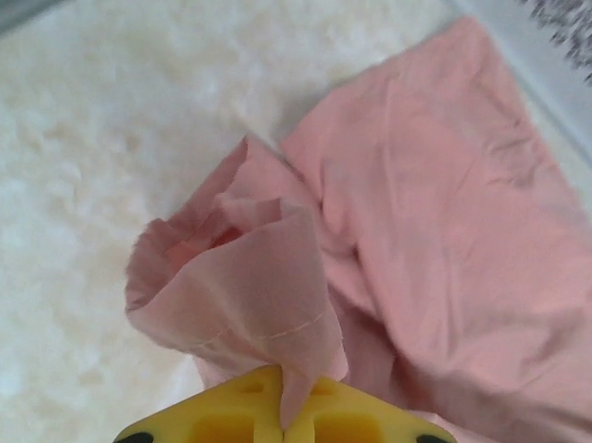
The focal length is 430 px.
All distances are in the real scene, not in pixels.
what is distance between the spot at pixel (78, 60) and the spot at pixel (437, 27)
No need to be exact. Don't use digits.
Thirty-six centimetres
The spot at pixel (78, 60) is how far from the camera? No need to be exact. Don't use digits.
Thirty centimetres
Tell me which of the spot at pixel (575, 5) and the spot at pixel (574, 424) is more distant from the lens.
The spot at pixel (575, 5)
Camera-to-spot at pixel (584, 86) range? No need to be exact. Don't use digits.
Forty-nine centimetres
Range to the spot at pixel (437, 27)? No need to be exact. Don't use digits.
Forty-six centimetres
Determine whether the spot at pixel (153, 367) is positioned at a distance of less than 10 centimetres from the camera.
No
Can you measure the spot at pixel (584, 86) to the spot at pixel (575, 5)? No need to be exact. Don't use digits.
Nine centimetres
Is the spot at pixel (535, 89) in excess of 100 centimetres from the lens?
No
